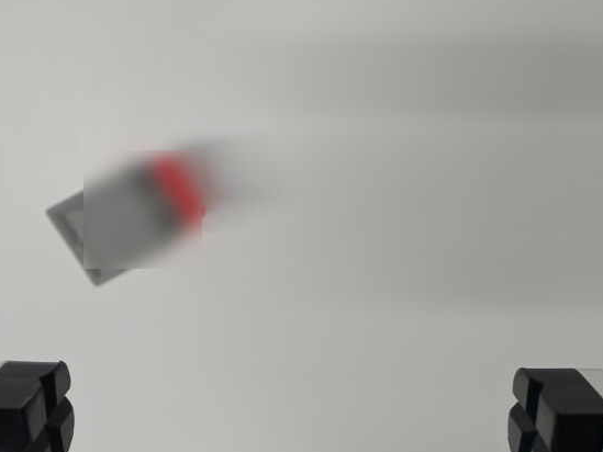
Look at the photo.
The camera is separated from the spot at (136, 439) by 0.485 meters.
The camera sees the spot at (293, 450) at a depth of 0.483 meters.
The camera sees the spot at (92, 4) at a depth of 0.406 meters.
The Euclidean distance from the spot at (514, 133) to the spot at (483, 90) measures 0.040 meters.
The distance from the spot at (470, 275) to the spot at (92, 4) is 0.349 meters.
